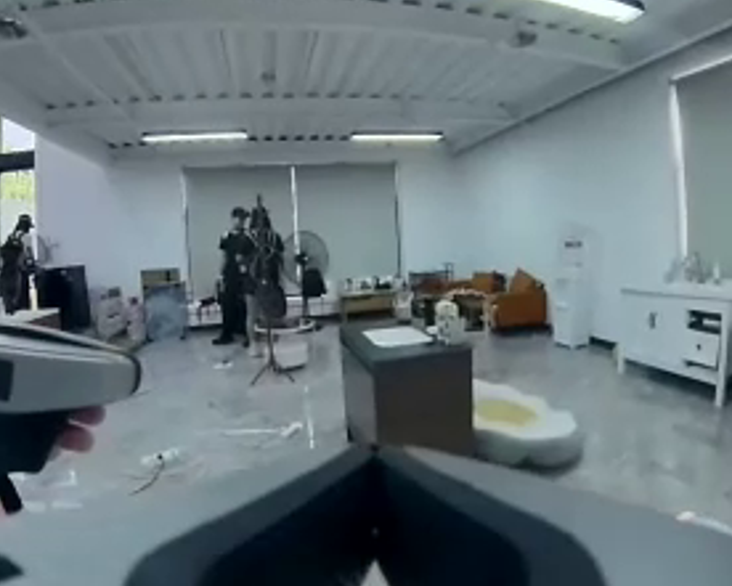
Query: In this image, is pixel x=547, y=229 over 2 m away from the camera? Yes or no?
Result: yes
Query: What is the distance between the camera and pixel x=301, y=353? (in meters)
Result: 4.33 m
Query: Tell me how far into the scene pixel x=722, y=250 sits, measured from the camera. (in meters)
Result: 2.55 m
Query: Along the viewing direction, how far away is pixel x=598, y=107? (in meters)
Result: 3.53 m
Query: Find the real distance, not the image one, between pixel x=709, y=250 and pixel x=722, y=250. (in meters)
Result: 0.12 m
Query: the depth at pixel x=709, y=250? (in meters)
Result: 2.67 m
